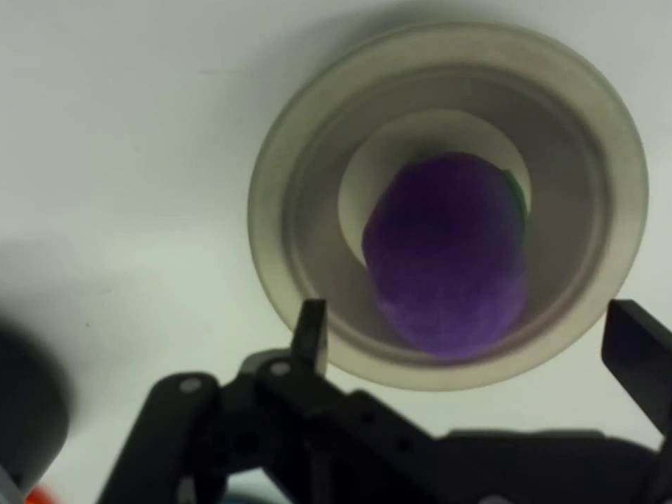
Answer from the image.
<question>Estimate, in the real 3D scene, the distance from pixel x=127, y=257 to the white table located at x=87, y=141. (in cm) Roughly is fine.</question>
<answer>Looks like 6 centimetres.</answer>
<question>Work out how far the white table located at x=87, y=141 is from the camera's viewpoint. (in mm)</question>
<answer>About 232 millimetres from the camera.</answer>
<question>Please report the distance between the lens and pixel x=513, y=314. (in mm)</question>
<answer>It's about 194 millimetres away.</answer>
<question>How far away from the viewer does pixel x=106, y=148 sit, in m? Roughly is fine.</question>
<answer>Close to 0.23 metres.</answer>
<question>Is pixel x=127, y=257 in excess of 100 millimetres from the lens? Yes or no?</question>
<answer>yes</answer>
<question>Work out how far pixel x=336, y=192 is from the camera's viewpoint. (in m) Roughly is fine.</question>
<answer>It's roughly 0.23 metres from the lens.</answer>
